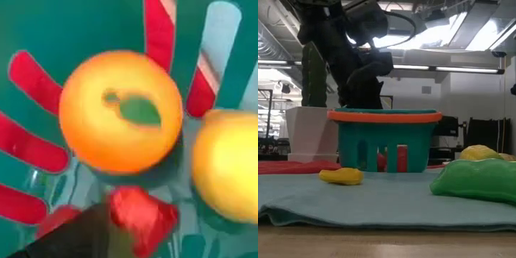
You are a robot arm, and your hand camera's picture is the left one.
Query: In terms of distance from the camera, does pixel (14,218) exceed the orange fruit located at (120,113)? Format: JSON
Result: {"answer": true}
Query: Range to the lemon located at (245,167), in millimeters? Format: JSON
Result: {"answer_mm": 136}
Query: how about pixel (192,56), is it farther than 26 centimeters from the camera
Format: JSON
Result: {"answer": false}
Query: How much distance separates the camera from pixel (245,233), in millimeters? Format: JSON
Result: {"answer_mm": 176}
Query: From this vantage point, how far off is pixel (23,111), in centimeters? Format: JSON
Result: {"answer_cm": 17.4}
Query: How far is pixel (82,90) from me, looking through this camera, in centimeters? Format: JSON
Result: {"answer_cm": 15.7}
